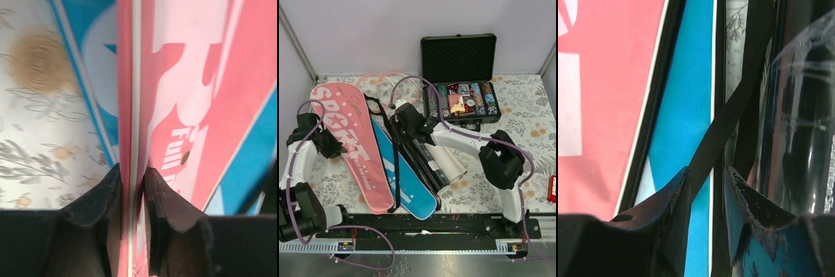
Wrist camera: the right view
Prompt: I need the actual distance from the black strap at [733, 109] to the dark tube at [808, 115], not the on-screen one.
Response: Approximately 6.2 cm

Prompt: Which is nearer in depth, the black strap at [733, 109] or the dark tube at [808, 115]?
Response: The dark tube

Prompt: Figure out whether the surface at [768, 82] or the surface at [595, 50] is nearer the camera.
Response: The surface at [768, 82]

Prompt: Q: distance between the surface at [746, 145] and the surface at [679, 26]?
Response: Approximately 11.2 cm

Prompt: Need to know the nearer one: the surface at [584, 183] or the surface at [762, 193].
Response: The surface at [762, 193]

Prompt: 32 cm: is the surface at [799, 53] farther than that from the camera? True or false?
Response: False

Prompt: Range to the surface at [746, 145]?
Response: Approximately 20.3 cm

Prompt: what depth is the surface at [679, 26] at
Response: Approximately 20.6 cm

